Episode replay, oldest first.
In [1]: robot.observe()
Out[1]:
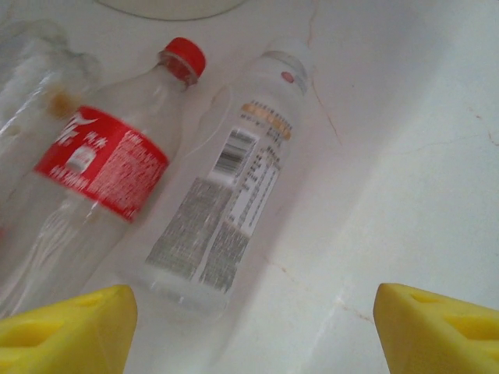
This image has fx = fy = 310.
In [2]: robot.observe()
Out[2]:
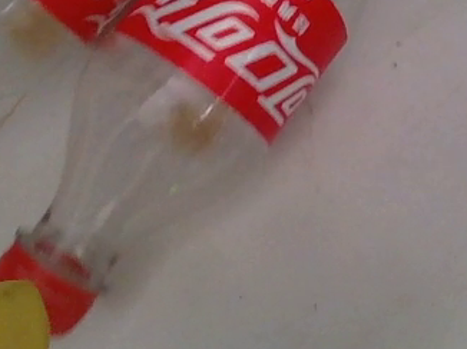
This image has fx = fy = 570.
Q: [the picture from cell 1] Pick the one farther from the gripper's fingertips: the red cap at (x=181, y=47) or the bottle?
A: red cap
